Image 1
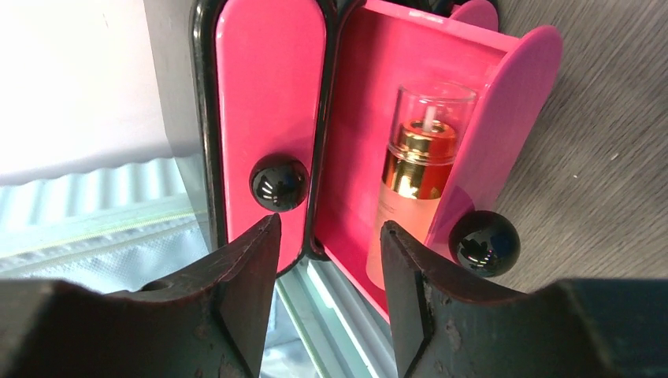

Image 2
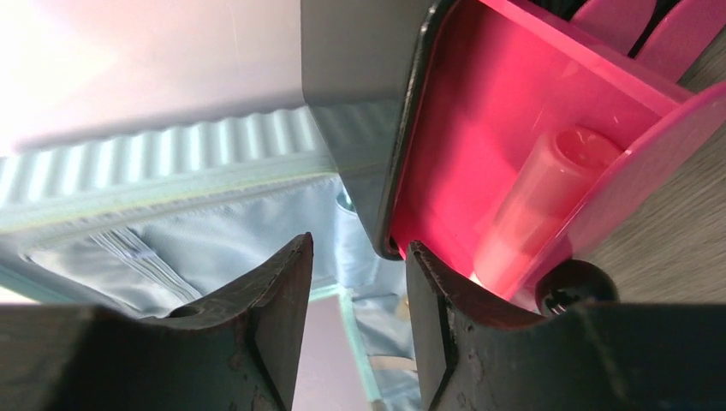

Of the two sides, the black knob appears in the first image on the right.
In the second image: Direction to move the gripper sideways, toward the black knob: right.
